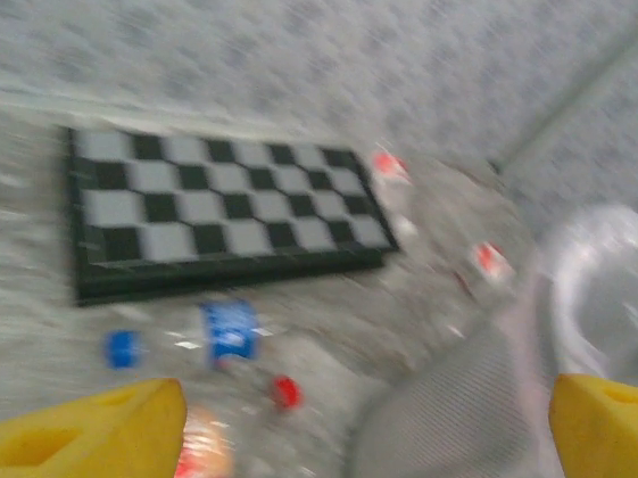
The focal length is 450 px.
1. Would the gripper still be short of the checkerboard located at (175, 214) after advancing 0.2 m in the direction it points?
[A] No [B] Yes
[B]
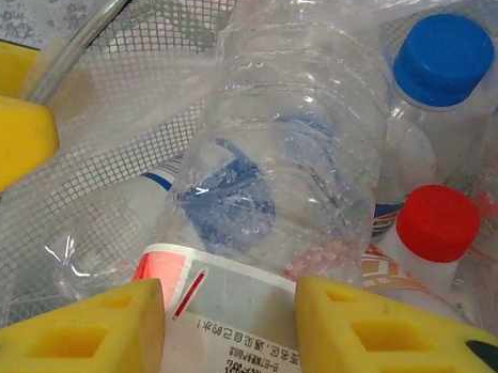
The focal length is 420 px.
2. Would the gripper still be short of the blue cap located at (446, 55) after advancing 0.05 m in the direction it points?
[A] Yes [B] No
[A]
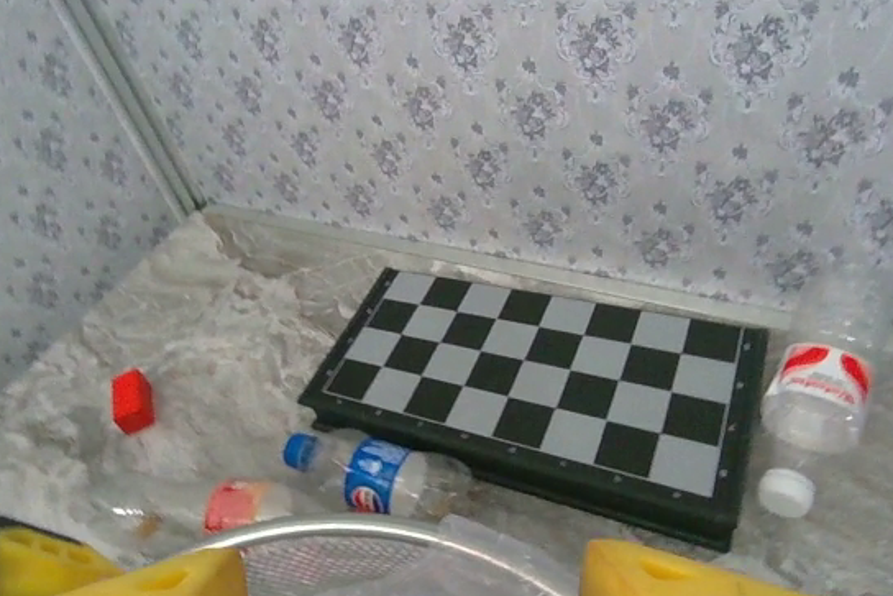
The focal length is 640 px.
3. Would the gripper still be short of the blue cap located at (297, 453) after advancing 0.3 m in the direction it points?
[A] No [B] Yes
[B]
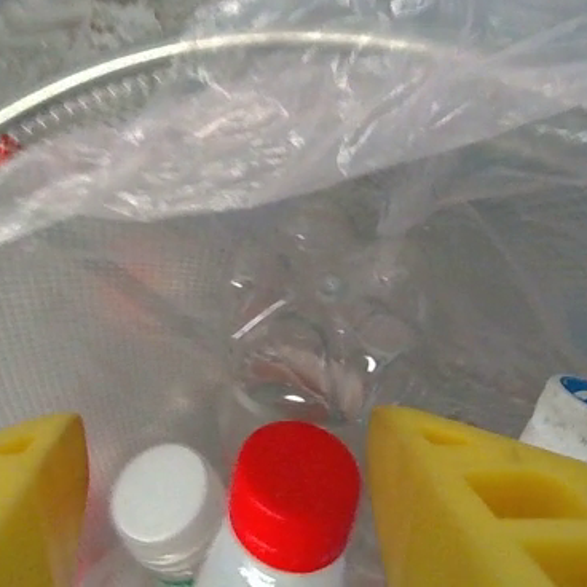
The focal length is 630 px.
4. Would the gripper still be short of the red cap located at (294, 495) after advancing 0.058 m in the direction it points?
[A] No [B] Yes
[A]
